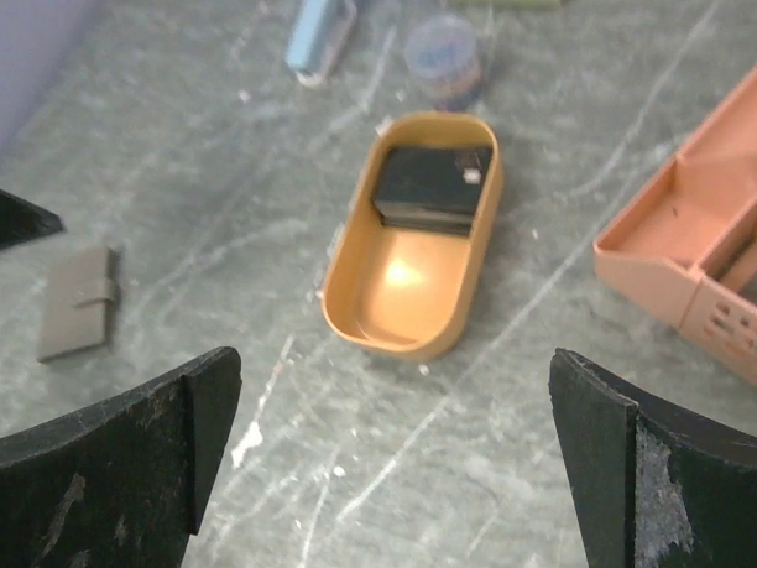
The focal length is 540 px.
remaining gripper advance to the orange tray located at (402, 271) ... 20.6 centimeters
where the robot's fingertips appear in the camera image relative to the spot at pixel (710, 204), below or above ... below
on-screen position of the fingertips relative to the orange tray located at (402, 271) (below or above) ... below
